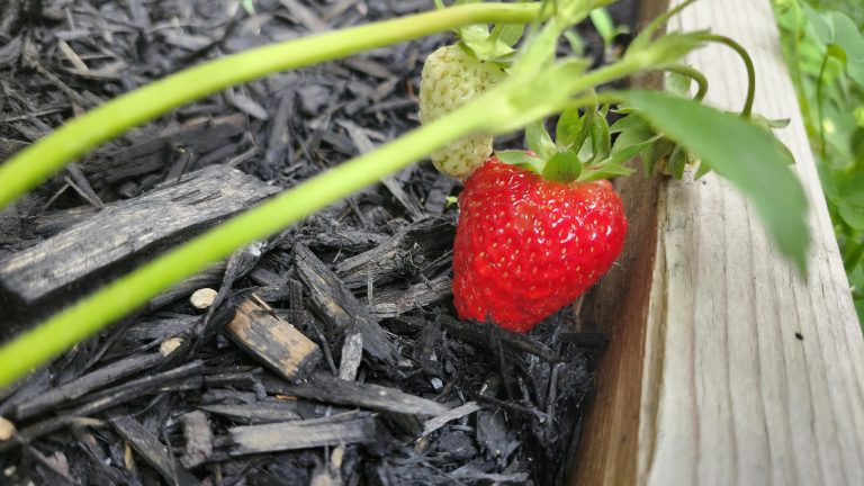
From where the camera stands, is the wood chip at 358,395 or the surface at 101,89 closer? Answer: the wood chip at 358,395
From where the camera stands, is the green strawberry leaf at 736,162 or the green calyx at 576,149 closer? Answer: the green strawberry leaf
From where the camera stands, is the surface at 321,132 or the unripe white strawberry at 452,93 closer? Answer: the unripe white strawberry at 452,93
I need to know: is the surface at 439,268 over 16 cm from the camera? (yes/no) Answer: yes
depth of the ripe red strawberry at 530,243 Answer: 25.5 cm
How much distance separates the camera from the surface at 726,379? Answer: 23.4 cm
